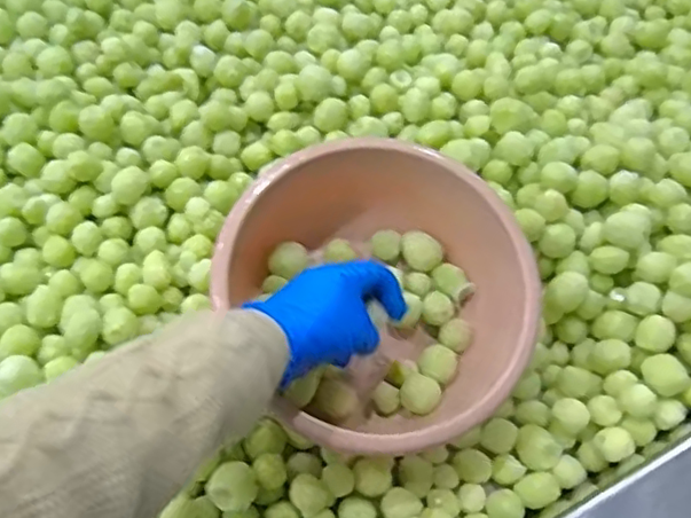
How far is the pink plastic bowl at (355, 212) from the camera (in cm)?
53.7
